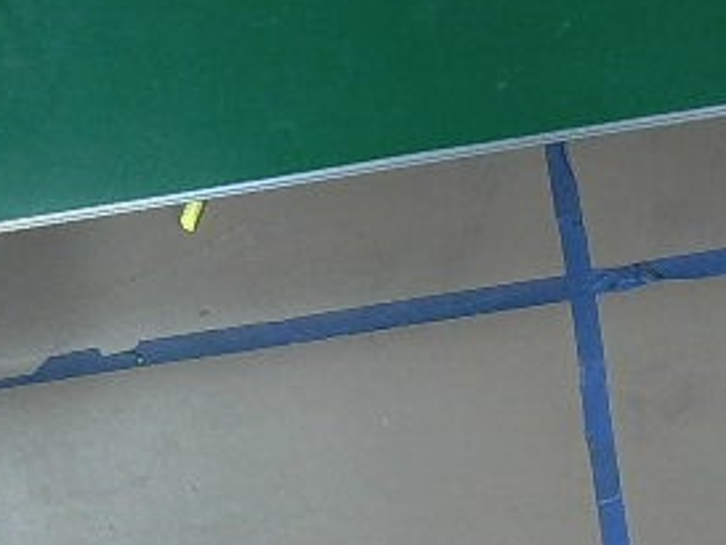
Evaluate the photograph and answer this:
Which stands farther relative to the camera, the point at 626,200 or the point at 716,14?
the point at 626,200

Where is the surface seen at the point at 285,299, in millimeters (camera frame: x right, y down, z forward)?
(-30, 11, 484)

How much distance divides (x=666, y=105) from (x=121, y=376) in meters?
0.231

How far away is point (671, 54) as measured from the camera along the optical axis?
40.6cm

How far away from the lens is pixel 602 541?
476 millimetres

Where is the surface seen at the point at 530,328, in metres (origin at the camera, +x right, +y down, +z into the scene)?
(0.065, 0.022, 0.479)

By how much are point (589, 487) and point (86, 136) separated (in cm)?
23.0

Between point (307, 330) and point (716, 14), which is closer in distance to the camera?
point (716, 14)

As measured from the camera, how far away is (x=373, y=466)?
48.1 cm

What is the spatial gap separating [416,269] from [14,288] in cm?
15.9

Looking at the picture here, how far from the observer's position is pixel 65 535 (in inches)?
19.15

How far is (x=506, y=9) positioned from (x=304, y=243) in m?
0.126

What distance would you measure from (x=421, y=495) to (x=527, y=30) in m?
0.183

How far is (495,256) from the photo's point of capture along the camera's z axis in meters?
0.481

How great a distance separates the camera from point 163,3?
416mm

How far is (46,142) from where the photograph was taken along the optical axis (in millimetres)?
415

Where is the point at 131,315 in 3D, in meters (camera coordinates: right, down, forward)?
(-0.092, 0.017, 0.487)

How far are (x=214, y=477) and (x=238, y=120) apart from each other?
0.493ft

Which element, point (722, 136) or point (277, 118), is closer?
point (277, 118)

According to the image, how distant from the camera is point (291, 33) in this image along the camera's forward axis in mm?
413

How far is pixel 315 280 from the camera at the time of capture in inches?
19.05
